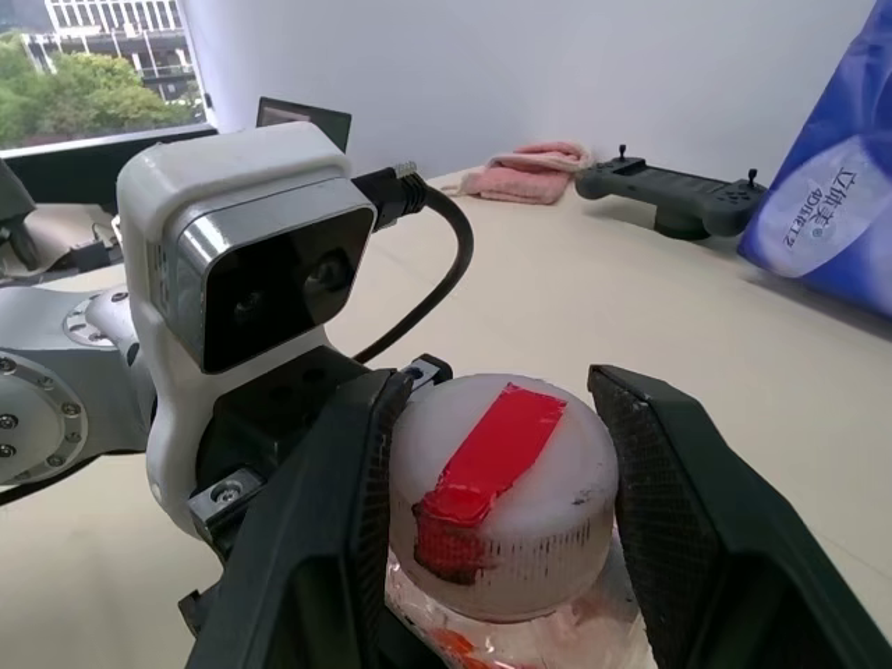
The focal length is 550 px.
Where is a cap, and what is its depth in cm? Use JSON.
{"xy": [501, 488], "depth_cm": 7.6}
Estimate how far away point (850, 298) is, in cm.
45.5
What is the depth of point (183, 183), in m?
0.105
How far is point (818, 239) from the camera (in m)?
0.474
